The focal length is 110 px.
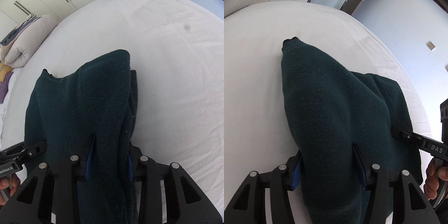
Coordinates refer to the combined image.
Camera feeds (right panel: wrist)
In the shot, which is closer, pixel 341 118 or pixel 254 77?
pixel 341 118

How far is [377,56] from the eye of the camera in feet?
1.04

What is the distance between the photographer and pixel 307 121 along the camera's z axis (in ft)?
0.27

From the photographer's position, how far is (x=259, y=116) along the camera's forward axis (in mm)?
104

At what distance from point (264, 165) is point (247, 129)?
46 mm

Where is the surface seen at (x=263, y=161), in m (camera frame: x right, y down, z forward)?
(-0.078, 0.053, 0.086)

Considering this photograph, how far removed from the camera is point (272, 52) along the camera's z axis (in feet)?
0.49

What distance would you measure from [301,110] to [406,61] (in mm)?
1350

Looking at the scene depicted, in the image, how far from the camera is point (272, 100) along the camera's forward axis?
11.9 cm

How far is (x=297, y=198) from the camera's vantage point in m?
0.08

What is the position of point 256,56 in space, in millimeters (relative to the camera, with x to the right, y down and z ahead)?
(-141, -107, 132)

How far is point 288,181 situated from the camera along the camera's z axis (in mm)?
56

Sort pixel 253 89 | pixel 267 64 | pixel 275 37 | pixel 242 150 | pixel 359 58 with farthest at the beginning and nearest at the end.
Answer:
pixel 359 58 → pixel 275 37 → pixel 267 64 → pixel 253 89 → pixel 242 150

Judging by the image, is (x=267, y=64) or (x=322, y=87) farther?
(x=267, y=64)

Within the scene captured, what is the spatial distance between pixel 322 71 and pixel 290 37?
18.2cm

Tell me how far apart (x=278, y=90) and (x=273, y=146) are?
0.242ft

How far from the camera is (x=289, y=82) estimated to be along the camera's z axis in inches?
3.80
